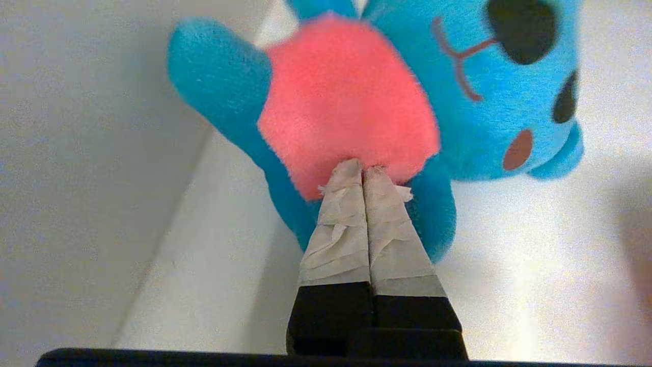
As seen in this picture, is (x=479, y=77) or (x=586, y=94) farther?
(x=586, y=94)

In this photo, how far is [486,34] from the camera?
0.422 feet

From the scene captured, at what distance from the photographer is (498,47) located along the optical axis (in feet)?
0.428

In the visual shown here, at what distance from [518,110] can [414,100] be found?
0.046 meters

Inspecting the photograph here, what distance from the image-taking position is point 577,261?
167mm

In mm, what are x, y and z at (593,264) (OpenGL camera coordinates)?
(135, -40, -166)

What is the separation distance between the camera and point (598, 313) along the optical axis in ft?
0.512

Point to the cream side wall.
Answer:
(77, 153)

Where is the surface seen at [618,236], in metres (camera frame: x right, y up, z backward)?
(0.154, -0.026, -0.173)

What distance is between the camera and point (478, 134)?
0.151m

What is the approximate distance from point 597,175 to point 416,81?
131 mm

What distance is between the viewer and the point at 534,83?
13.8 centimetres

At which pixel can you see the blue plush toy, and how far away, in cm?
(489, 86), 13.9 cm

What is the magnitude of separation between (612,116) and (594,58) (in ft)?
0.163

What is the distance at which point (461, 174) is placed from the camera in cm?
16.4

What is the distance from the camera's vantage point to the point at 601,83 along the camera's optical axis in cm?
21.8

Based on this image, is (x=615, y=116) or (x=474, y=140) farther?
(x=615, y=116)
